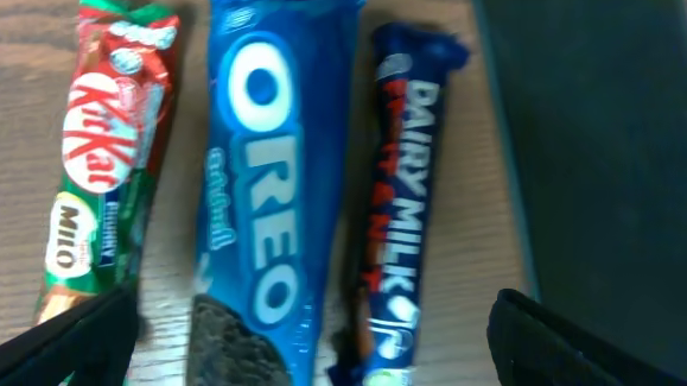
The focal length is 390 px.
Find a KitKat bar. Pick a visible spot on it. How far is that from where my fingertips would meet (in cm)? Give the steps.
Where the fingertips would meet: pixel (306, 309), depth ≈ 9.5 cm
KitKat bar: pixel (105, 160), depth ≈ 13.0 cm
Ahead = object depth - fingertip depth = 13.0 - 9.5 = 3.5 cm
Right of the fingertips ≈ -6.9 cm
Down from the fingertips ≈ -3.8 cm
Distance = √(ahead² + right² + down²) = √(3.5² + (-6.9)² + (-3.8)²) = 8.6 cm
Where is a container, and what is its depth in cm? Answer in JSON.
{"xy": [592, 138], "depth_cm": 11.3}
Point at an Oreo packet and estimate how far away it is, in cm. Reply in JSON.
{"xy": [272, 196], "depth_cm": 11.9}
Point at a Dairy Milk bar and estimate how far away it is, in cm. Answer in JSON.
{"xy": [409, 196], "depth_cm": 13.0}
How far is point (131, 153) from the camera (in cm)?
13.6
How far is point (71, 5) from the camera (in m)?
0.159
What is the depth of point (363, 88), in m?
0.160
